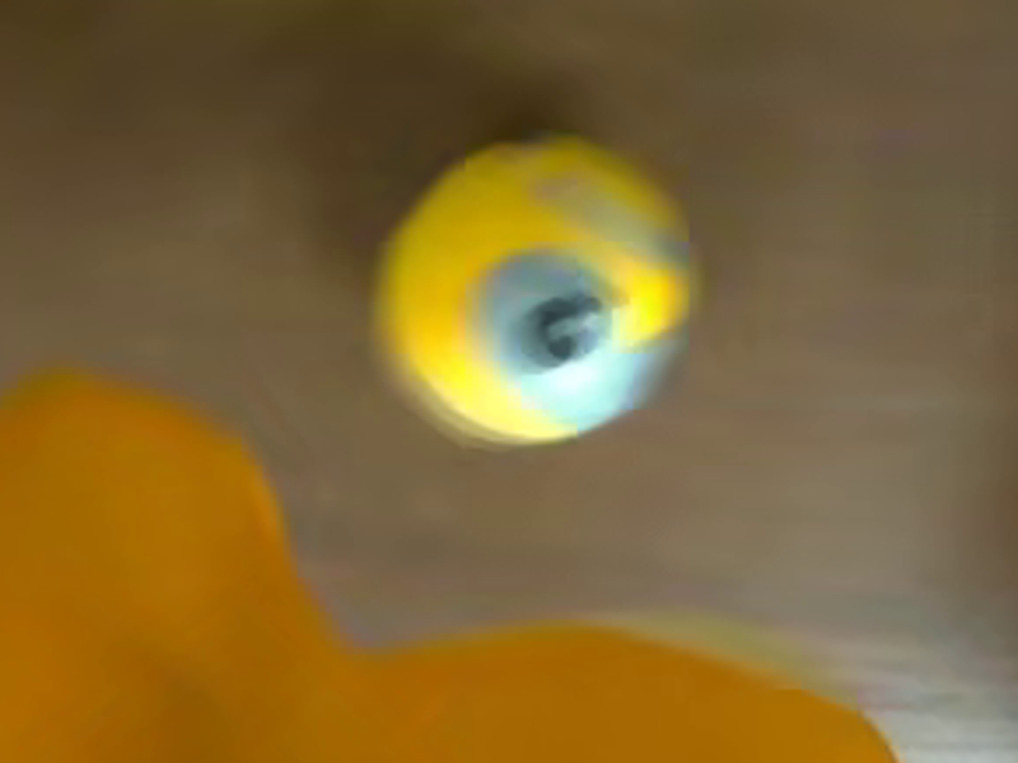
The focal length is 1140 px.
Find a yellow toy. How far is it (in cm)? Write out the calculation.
Location: (540, 253)
Endpoints: (426, 405), (649, 183)
Span in the image = √((649 − 426)² + (405 − 183)²) = 315 px
Real span ≈ 5.9 cm
Distance = focal length × real span / span in the image = 1140 × 5.9 / 315 = 21.4 cm
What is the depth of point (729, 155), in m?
0.247
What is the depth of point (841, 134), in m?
0.245
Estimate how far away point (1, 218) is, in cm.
25.6
